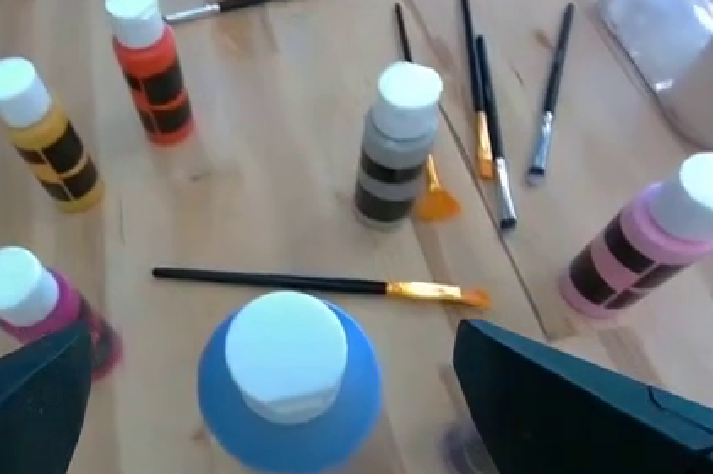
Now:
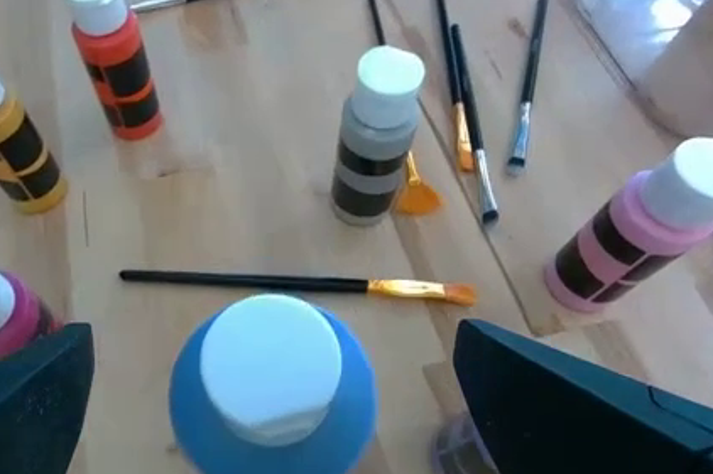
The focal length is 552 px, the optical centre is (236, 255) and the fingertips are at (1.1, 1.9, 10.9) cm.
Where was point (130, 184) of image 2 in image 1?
[164, 187]
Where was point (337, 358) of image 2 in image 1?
[343, 349]
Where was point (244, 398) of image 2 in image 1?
[262, 382]
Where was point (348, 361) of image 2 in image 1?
[354, 353]
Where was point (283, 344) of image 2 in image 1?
[296, 336]
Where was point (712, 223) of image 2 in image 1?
out of view
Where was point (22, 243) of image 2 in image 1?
[64, 239]
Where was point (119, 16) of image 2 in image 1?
[156, 30]
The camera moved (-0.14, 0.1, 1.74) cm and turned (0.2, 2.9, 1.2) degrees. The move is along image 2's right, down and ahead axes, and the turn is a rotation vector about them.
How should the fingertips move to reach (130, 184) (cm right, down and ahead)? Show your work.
Match in image 1: (164, 187)
Lens distortion: small
Without the rotation = (164, 187) rotated by (-0.2, -2.9, -1.2) degrees = (134, 190)
Parallax in y = 190 - 184 = 6 px, too small to triangulate
Depth ~ 32.3 cm
Right of the camera = (x - centre x) * depth / focal length = (130 - 236) * 32.3 / 552 = -6.2 cm
Down from the camera = (y - centre y) * depth / focal length = (184 - 255) * 32.3 / 552 = -4.2 cm
From the fingertips = (right, down, depth) - fingertips = (-6.2, -4.2, 32.3) - (1.1, 1.9, 10.9) = (-7.3, -6.1, 21.4) cm
Between the fingers? no
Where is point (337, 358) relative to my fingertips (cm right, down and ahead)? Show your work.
Match in image 1: (343, 349)
Lens distortion: small
Without the rotation = (343, 349) rotated by (-0.2, -2.9, -1.2) degrees = (316, 348)
Parallax in x = 316 - 337 = -21 px
Pixels from centre = 316 - 236 = 80 px
Depth = (focal length * move right - pixels from centre * move ahead) / parallax = (552 * (-0.14) - 80 * 1.74) / (-21) = (-77.28 - 139.2) / (-21) = -216.48 / (-21) = 10.3 cm
Right of the camera = (x - centre x) * depth / focal length = (337 - 236) * 10.3 / 552 = 1.9 cm
Down from the camera = (y - centre y) * depth / focal length = (358 - 255) * 10.3 / 552 = 1.9 cm
From the fingertips = (right, down, depth) - fingertips = (1.9, 1.9, 10.3) - (1.1, 1.9, 10.9) = (0.8, 0.0, -0.6) cm
Between the fingers? yes
